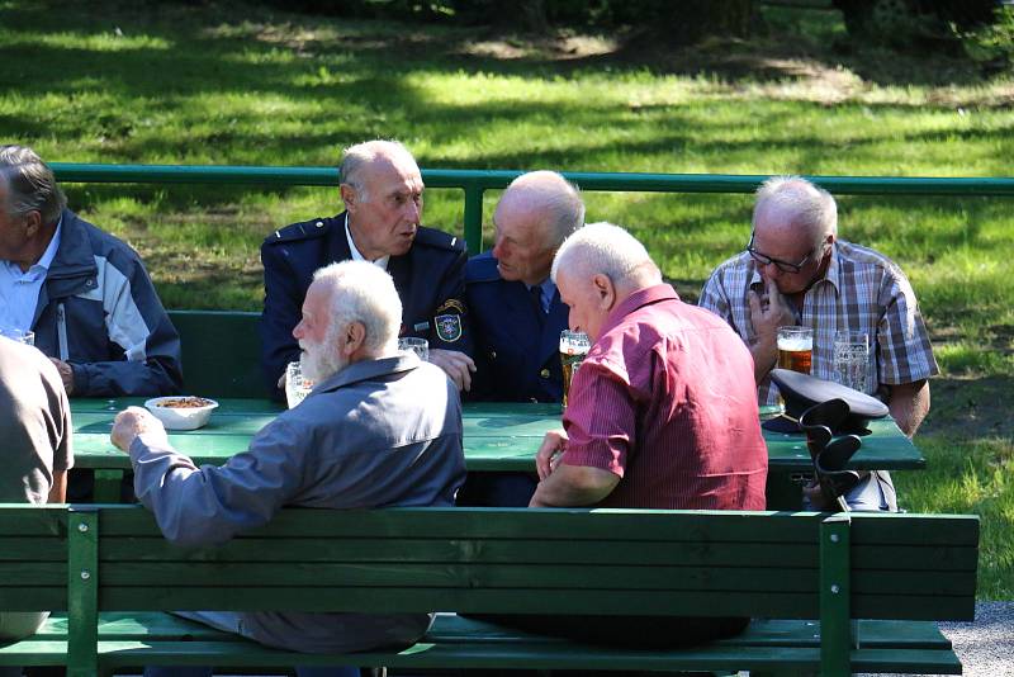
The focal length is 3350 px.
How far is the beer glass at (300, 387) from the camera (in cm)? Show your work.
Edge pixels: (291, 361), (297, 405)
True size ~ 12.0 cm
Apparent size = sqrt((297 - 291)**2 + (405 - 361)**2) = 44 px
Depth = focal length * true size / apparent size = 3350 * 12.0 / 44 = 913.6 cm
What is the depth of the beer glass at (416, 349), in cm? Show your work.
Edge pixels: (399, 339), (429, 355)
True size ~ 9.8 cm
Apparent size = sqrt((429 - 399)**2 + (355 - 339)**2) = 34 px
Depth = focal length * true size / apparent size = 3350 * 9.8 / 34 = 965.6 cm
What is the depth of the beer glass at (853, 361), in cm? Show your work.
Edge pixels: (857, 330), (857, 390)
True size ~ 18.2 cm
Apparent size = 390 - 330 = 60 px
Depth = focal length * true size / apparent size = 3350 * 18.2 / 60 = 1016.2 cm
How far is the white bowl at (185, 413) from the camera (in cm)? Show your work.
Edge pixels: (143, 406), (218, 406)
True size ~ 20.6 cm
Apparent size = 218 - 143 = 75 px
Depth = focal length * true size / apparent size = 3350 * 20.6 / 75 = 920.1 cm
